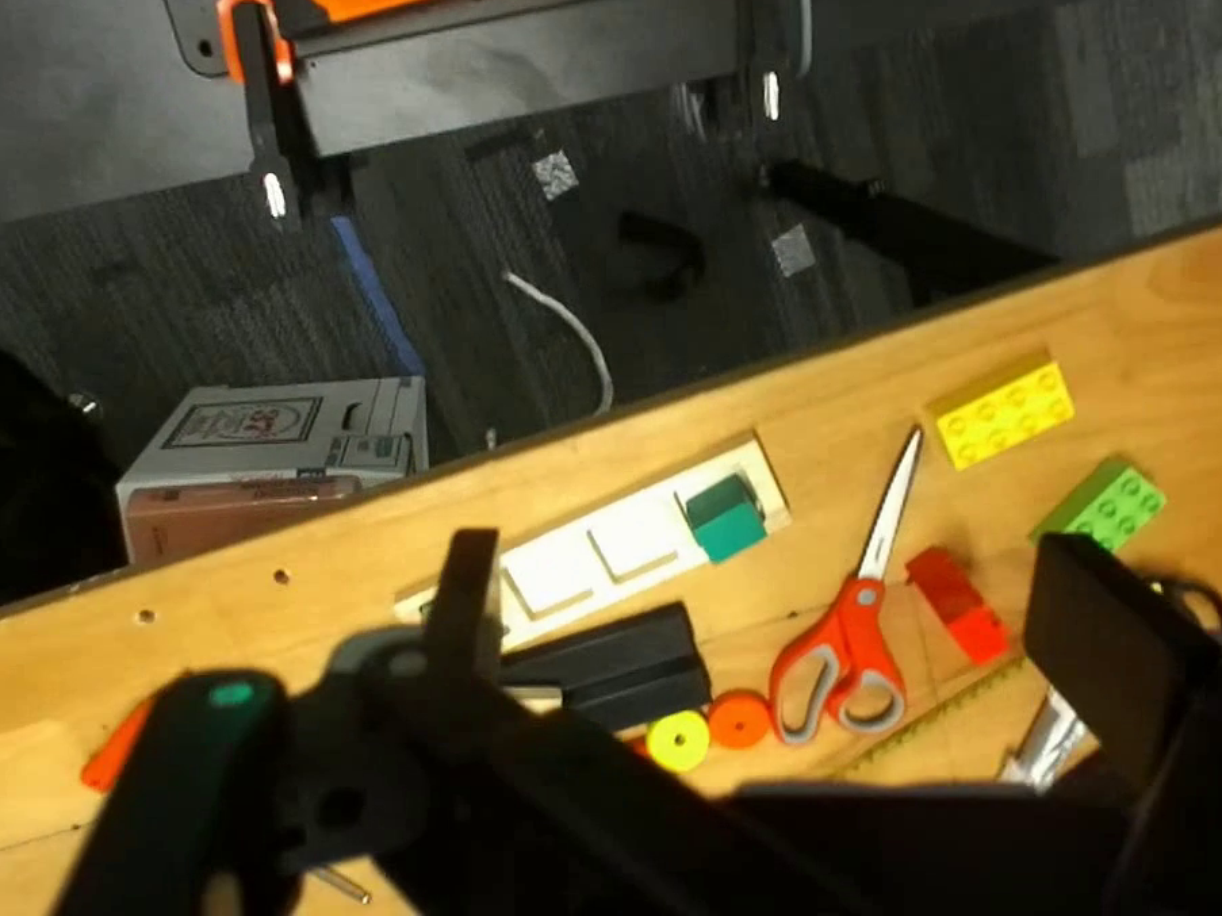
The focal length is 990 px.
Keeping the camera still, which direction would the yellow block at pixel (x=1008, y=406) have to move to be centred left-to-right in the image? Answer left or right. left
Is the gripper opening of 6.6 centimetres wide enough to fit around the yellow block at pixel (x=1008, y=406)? yes
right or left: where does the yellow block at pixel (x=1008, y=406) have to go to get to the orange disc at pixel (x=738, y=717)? left
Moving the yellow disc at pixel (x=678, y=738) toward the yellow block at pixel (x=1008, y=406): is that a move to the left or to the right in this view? right
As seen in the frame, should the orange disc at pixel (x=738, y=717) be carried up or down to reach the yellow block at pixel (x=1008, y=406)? up
